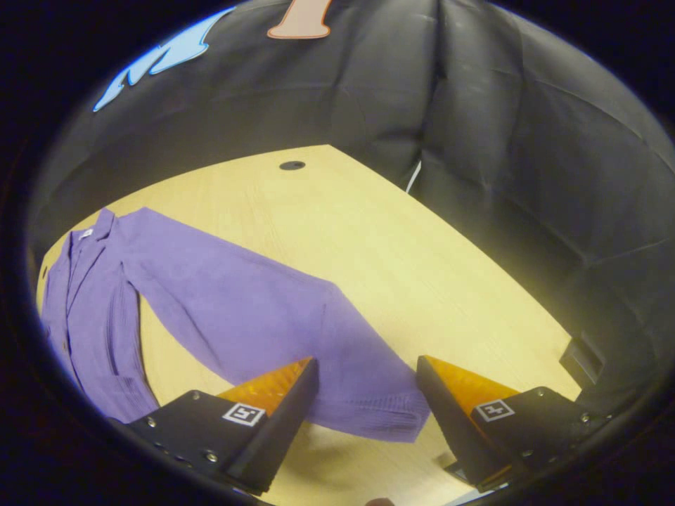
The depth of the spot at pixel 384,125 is 0.490 meters.
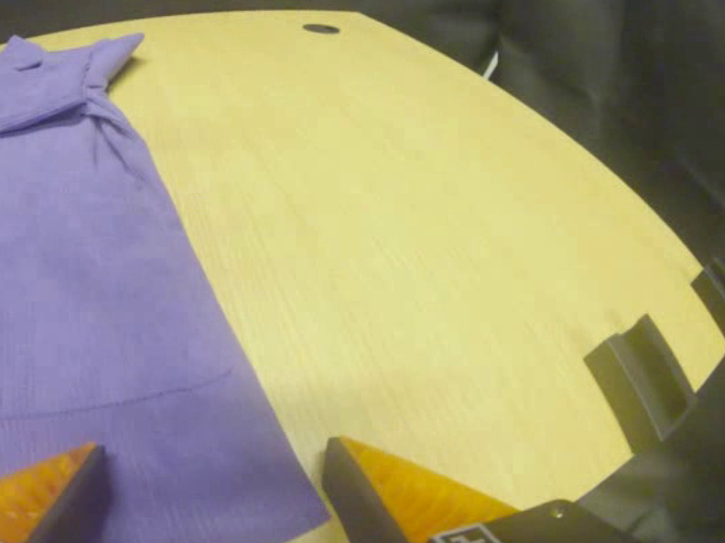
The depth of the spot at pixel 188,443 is 0.141 meters.
